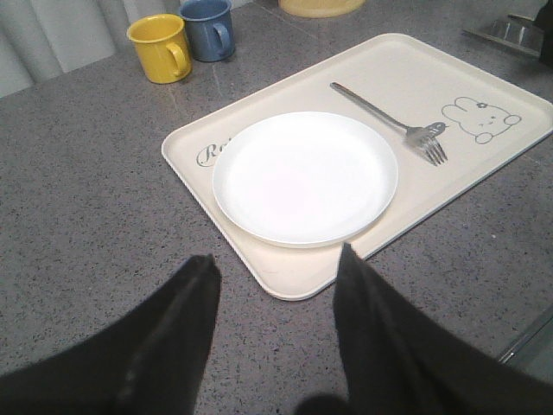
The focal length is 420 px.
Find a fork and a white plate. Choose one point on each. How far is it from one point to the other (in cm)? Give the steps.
Fork: at (421, 138), depth: about 46.1 cm
White plate: at (304, 179), depth: about 43.2 cm
Gap across the image: about 13.6 cm
Depth gap = 46.1 - 43.2 = 2.9 cm
Distance = sqrt(gap across the image^2 + depth gap^2) = sqrt(13.6^2 + 2.9^2) = 13.9 cm
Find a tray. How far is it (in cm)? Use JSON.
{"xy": [419, 84], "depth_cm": 53.1}
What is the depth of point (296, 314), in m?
0.340
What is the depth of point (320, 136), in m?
0.472
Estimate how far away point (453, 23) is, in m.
0.625
